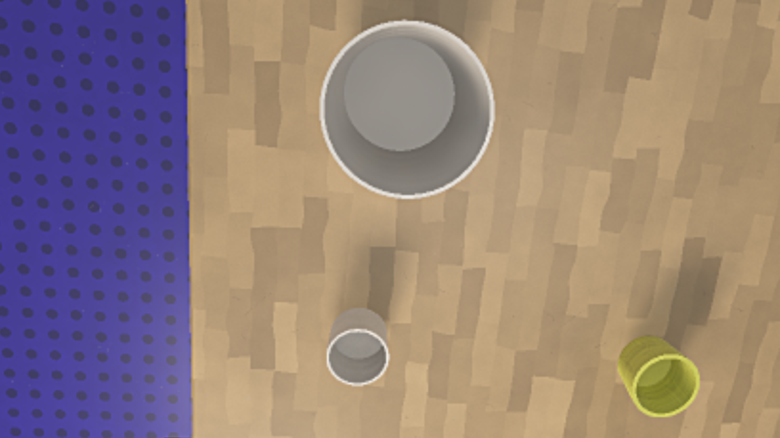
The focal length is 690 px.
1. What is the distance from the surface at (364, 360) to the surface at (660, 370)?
0.224 m
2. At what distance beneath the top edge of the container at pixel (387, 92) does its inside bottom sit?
0.106 m
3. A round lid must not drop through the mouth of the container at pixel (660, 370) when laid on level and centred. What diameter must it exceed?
0.044 m
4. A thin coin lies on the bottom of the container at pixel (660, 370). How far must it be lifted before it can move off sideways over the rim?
0.036 m
